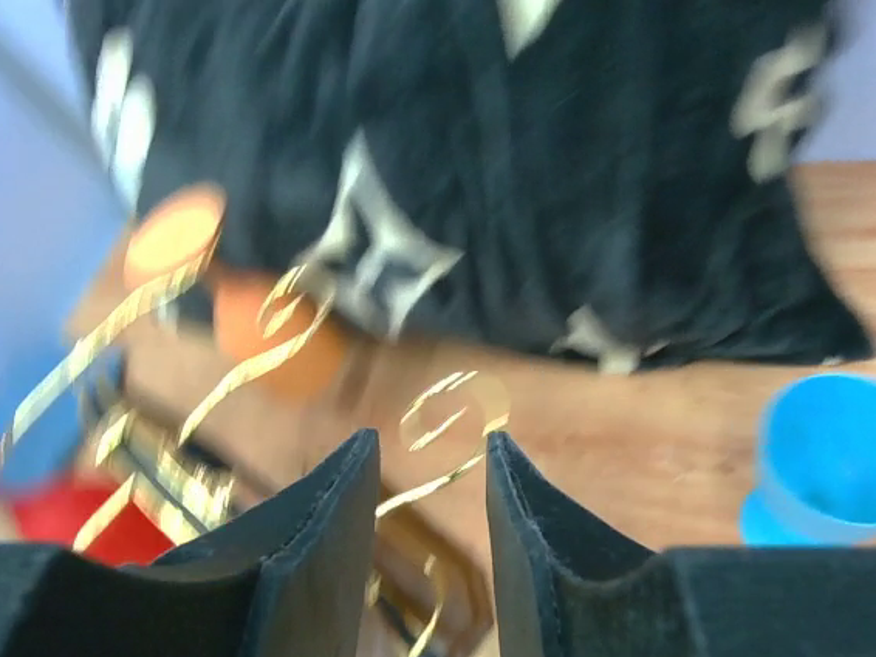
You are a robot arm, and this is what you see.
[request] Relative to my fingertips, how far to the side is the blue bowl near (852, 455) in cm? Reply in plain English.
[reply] Roughly 24.1 centimeters to the right for the blue bowl near (852, 455).
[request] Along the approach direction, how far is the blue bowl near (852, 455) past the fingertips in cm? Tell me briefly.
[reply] Close to 10.8 centimeters.
